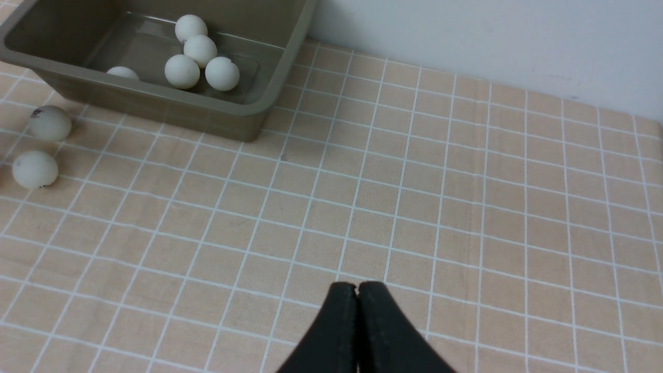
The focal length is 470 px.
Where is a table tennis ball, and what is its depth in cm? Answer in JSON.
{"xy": [35, 166], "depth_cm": 47.0}
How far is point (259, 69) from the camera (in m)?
0.614
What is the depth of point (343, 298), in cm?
10.3
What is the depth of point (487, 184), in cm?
54.6
